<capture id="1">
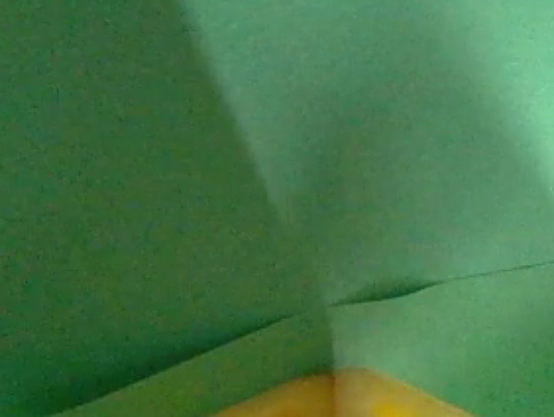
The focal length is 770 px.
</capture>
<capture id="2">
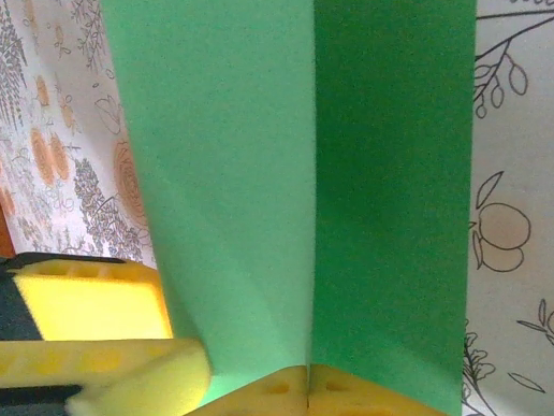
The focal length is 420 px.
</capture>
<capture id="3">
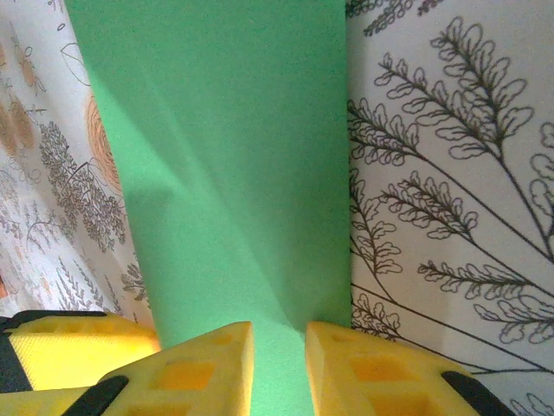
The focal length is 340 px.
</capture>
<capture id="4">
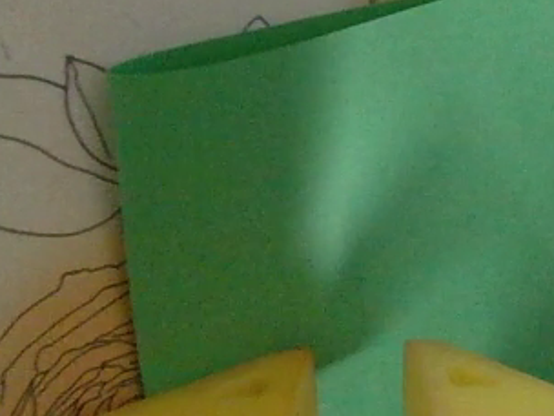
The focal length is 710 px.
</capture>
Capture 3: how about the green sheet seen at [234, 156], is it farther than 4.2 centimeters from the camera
yes
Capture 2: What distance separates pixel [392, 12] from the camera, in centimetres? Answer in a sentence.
The depth is 7.8 centimeters.
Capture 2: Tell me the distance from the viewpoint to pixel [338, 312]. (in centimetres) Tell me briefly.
10.1 centimeters from the camera.
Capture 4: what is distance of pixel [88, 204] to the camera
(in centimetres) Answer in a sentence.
I'd say 7.0 centimeters.
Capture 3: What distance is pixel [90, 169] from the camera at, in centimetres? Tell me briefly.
Maybe 15.0 centimeters.
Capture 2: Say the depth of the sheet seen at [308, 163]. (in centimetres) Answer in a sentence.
That's 9.0 centimeters.
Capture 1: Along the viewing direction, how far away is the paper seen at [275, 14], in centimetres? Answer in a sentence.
Its depth is about 6.9 centimeters.
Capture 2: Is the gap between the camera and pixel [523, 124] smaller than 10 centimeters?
yes
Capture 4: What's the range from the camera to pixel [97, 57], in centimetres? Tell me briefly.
Depth: 6.5 centimeters.
